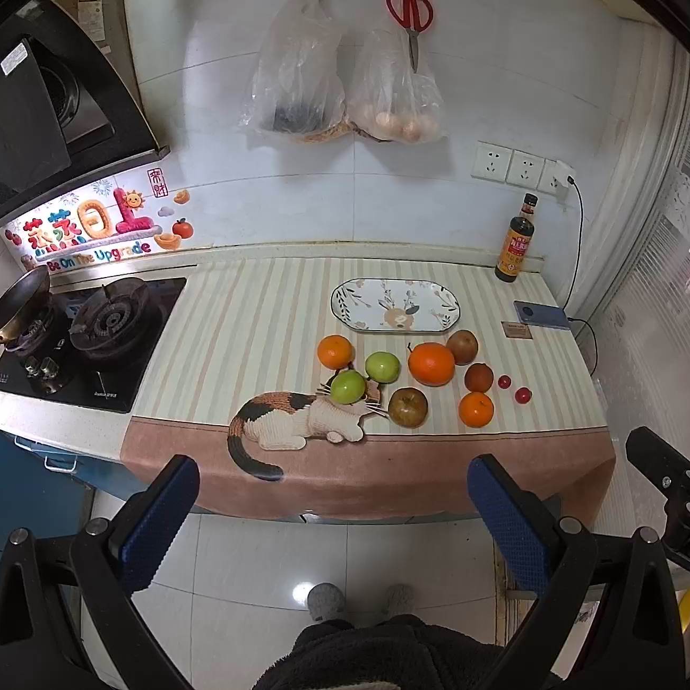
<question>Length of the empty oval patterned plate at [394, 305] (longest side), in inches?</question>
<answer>About 11.1 in</answer>
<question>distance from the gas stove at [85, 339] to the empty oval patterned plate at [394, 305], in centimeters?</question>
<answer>About 73.5 cm</answer>
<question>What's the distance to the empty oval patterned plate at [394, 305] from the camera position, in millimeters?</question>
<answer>About 682 mm</answer>
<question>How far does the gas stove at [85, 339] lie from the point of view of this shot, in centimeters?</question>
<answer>About 62.0 cm</answer>
